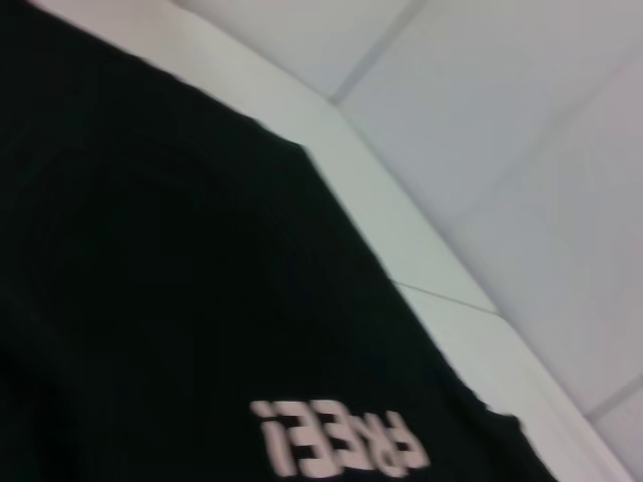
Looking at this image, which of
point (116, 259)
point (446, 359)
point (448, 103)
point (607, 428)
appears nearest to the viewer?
point (116, 259)

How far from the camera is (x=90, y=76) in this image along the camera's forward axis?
21.86 inches

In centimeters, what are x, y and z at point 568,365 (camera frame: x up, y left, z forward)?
(-18.5, -38.9, 94.8)

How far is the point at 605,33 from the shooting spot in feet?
3.297

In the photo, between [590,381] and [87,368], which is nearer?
[87,368]

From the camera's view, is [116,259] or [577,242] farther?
[577,242]

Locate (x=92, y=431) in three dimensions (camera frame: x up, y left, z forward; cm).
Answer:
(-8.5, 10.1, 28.2)

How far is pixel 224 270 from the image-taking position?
18.61 inches

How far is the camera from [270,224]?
1.963ft

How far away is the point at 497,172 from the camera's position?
1.076 metres

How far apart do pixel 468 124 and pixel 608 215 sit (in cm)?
29.9

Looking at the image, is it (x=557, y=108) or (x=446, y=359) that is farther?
(x=557, y=108)

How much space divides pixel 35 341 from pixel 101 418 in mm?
49

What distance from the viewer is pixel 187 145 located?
23.44 inches

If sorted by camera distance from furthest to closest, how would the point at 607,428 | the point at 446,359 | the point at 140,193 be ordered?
the point at 607,428 → the point at 446,359 → the point at 140,193

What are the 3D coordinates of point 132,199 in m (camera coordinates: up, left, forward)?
(0.033, 0.134, 0.451)

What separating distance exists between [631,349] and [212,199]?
2.238 feet

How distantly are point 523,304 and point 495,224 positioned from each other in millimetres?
147

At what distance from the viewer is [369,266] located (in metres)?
0.709

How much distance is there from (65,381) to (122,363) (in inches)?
1.44

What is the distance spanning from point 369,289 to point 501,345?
0.319 m

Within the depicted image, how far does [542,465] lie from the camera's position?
0.631 metres

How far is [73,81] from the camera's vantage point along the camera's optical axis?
20.69 inches
